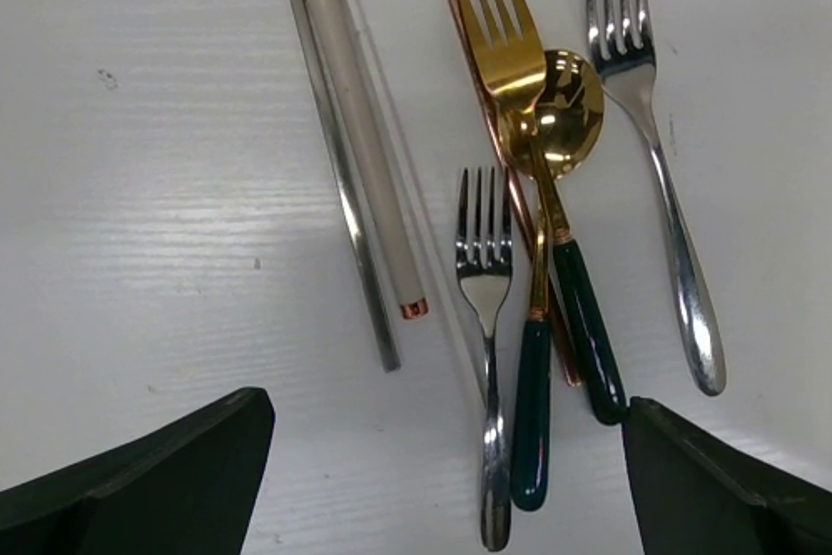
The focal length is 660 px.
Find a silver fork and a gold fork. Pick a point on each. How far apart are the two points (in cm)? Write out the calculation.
Silver fork: pixel (624, 49), depth: about 25.3 cm
Gold fork: pixel (508, 52), depth: about 23.6 cm
Offset across the image: about 4.7 cm
Depth offset = 25.3 - 23.6 = 1.7 cm
Straight-line distance = sqrt(offset across the image^2 + depth offset^2) = sqrt(4.7^2 + 1.7^2) = 5.0 cm
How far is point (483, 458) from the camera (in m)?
0.282
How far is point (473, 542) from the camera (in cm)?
29.1
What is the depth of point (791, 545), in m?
0.073
